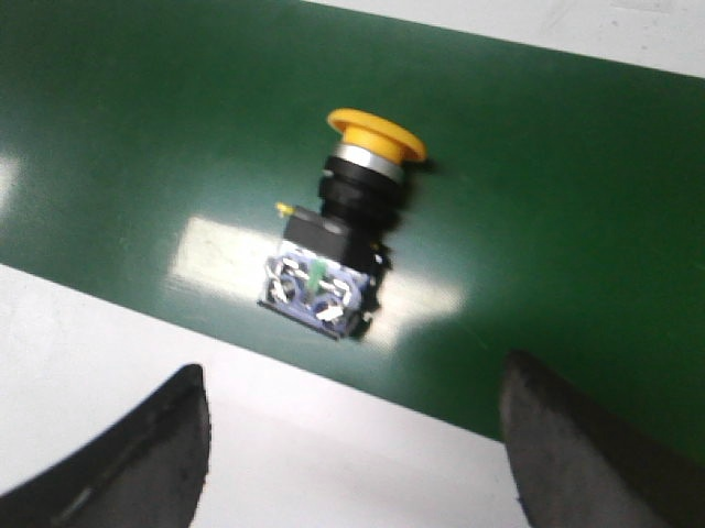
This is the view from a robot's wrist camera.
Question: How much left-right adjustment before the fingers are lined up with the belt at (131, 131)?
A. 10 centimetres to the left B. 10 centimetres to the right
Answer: A

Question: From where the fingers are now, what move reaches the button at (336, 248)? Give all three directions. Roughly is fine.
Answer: 1 centimetre to the left, 0 centimetres up, 9 centimetres forward

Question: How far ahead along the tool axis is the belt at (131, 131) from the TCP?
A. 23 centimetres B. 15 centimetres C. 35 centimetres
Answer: B

